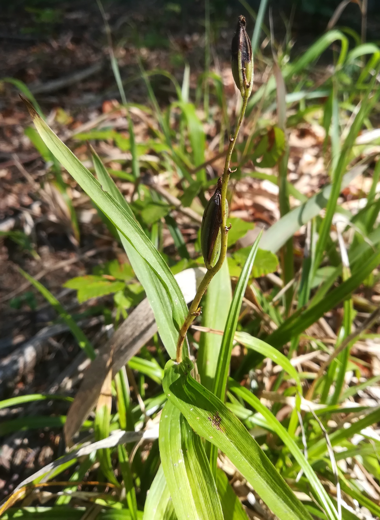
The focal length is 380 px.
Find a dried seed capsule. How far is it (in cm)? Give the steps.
Location: (212, 228)
Endpoints: (207, 268), (219, 177)
Apparent size = √((219 − 207)² + (268 − 177)²) = 92 px
Real size ≈ 2.2 cm
Depth = focal length × real size / apparent size = 380 × 2.2 / 92 = 9.1 cm
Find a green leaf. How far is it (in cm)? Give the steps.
Location: (114, 216)
Endpoints: (25, 101), (186, 313)
Apparent size = √((186 − 25)² + (313 − 101)²) = 266 px
Real size ≈ 7.8 cm
Depth = focal length × real size / apparent size = 380 × 7.8 / 266 = 11.1 cm
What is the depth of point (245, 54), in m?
0.09
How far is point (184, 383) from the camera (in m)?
0.12
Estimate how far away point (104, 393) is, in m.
0.16
